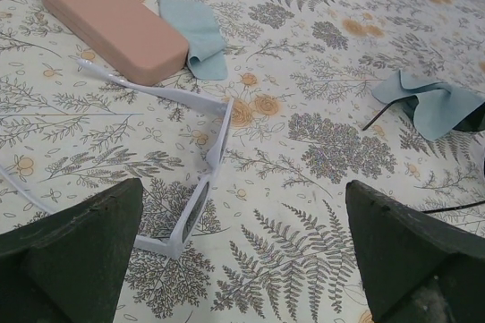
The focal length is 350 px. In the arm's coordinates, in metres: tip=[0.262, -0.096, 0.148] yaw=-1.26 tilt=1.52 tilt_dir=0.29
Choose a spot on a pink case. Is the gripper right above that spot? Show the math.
Pink case: pixel (111, 23)
Going straight down, the gripper lands at: (188, 279)
Gap right in the image ≈ -0.107 m
Gap up in the image ≈ 0.224 m
Image right, in the arm's axes = (cos(yaw), sin(yaw)) = (cos(-1.26), sin(-1.26)) = (0.306, -0.952)
Image up, in the arm's axes = (-sin(yaw), cos(yaw)) = (0.952, 0.306)
Move = gap right * image right + gap up * image up = -0.107 * (0.306, -0.952) + 0.224 * (0.952, 0.306) = (0.181, 0.170) m
New position = tip + move = (0.262, -0.096) + (0.181, 0.170) = (0.443, 0.074) m
Length of the move = sqrt(0.181^2 + 0.170^2) = 0.248 m
Lined up (within 0.02 m)? 0.248 >= 0.02, so no
